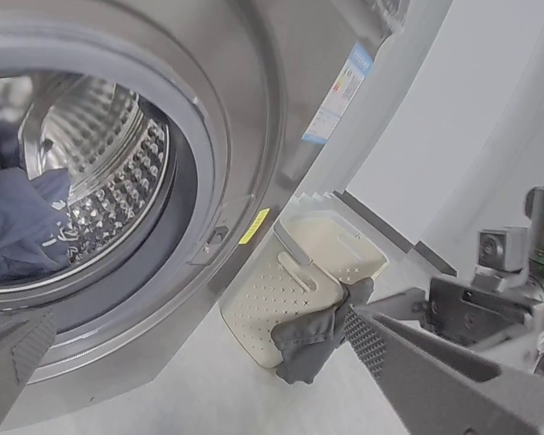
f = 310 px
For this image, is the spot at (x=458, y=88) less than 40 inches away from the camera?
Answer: No.
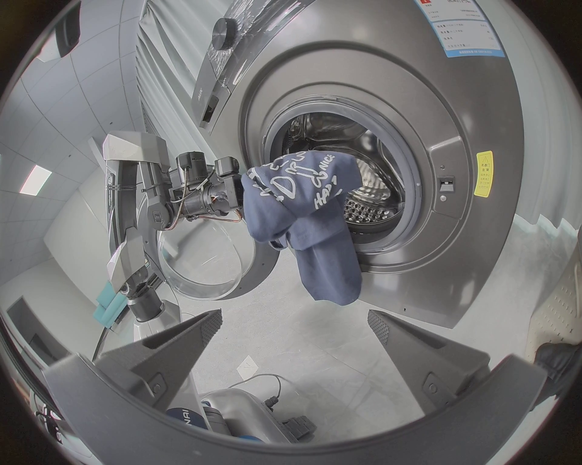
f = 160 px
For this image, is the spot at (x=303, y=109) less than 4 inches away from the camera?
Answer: No.
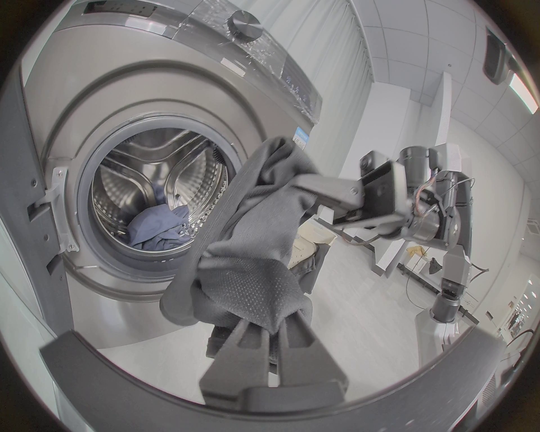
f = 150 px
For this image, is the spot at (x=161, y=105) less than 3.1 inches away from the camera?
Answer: No.
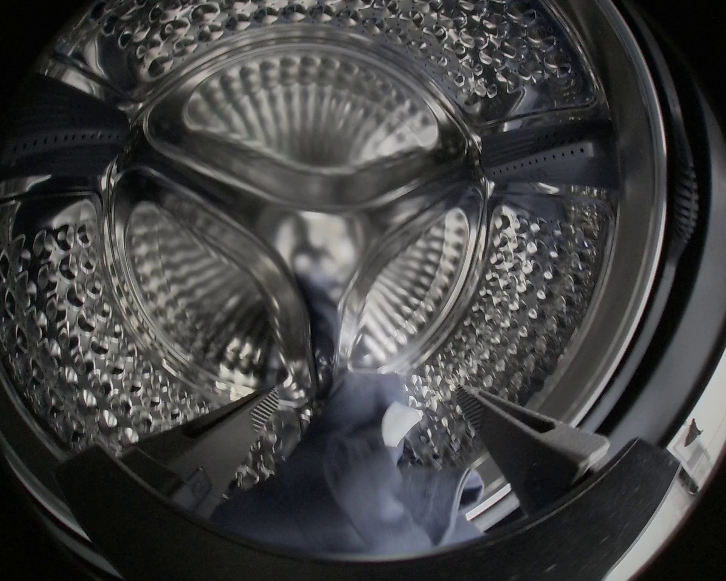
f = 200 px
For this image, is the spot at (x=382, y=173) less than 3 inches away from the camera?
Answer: No.
